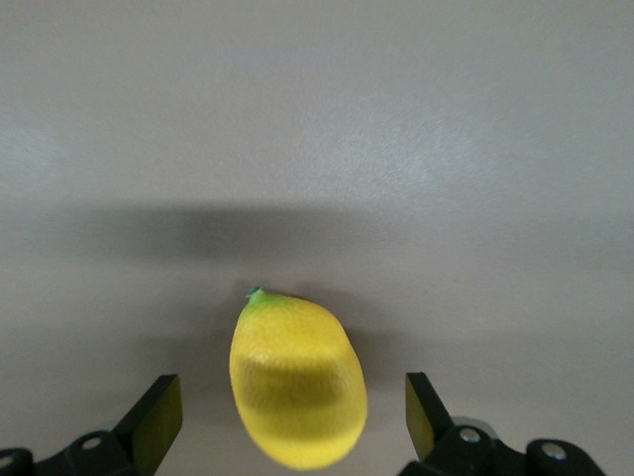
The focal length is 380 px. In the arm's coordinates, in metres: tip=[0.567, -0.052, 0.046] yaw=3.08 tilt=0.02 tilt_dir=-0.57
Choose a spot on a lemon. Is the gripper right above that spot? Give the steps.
Lemon: at (298, 381)
Going straight down, the gripper lands at: (294, 379)
Error right in the image ≈ 0.003 m
Error up in the image ≈ 0.002 m
Image right, in the arm's axes = (cos(yaw), sin(yaw)) = (cos(3.08), sin(3.08)) = (-0.998, 0.062)
Image up, in the arm's axes = (-sin(yaw), cos(yaw)) = (-0.062, -0.998)
Move = error right × image right + error up × image up = 0.003 × (-0.998, 0.062) + 0.002 × (-0.062, -0.998) = (-0.003, -0.002) m
Target = tip + move = (0.567, -0.052) + (-0.003, -0.002) = (0.564, -0.054) m
Length of the move = √((-0.003)² + (-0.002)²) = 0.004 m
Lined up (within 0.02 m)? 0.004 < 0.02, so yes
